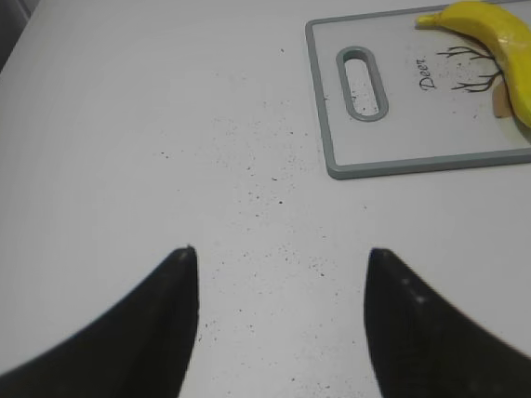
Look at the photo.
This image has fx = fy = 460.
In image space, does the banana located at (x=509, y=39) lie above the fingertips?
Yes
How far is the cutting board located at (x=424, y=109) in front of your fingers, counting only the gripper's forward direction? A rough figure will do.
323 millimetres
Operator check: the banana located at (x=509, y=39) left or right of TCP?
Right
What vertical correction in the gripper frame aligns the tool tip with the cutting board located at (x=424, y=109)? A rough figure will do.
33 millimetres down
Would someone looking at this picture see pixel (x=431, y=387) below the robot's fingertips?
Yes
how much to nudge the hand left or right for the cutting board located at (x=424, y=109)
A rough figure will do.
139 millimetres right
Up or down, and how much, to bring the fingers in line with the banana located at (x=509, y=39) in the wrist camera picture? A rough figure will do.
28 millimetres up
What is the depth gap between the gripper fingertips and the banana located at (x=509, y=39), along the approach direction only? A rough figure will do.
351 millimetres
